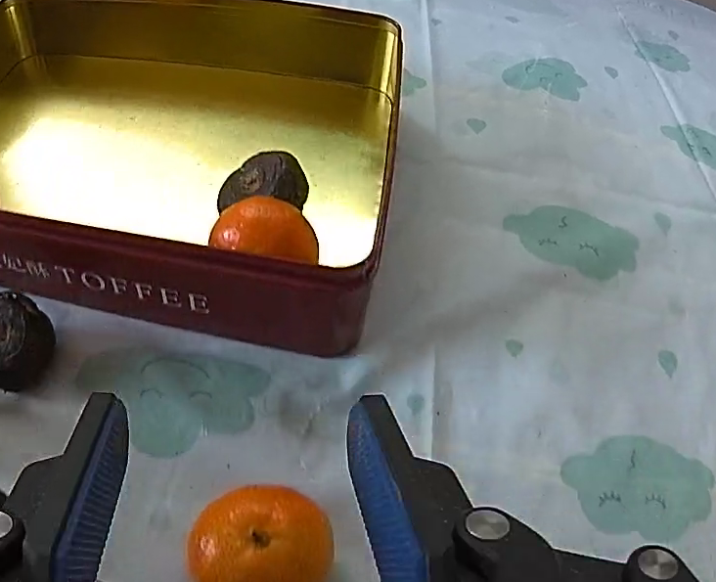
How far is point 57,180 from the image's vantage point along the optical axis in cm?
26.3

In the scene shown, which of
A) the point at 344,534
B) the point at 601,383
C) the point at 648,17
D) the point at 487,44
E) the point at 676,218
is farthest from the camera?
the point at 648,17

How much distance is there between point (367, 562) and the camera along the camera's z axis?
182 millimetres

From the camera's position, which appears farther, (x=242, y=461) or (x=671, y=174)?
(x=671, y=174)

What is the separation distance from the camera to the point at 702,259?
287 millimetres

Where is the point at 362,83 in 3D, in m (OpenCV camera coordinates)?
(0.005, -0.115, 0.324)

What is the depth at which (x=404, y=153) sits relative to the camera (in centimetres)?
30.2

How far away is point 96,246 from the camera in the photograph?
0.188 metres

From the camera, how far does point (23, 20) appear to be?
0.977 ft

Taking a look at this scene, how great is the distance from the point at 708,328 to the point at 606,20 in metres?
0.309

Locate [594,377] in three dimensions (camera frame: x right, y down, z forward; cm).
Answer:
(9.9, 3.6, 23.6)

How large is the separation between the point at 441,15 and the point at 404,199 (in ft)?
0.661

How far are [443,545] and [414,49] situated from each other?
0.345m

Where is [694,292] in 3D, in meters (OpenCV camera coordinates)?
(0.173, 0.003, 0.272)

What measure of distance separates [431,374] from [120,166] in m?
0.177

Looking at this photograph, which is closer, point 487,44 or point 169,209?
point 169,209

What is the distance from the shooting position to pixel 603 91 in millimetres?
371

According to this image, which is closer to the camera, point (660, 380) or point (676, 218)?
point (660, 380)

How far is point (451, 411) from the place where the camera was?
0.219 meters

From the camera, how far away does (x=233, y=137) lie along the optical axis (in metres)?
0.294

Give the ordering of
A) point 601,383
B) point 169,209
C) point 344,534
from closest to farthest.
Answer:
point 344,534 < point 601,383 < point 169,209

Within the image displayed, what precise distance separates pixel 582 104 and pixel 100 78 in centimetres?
30.0

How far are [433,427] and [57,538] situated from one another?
160 mm
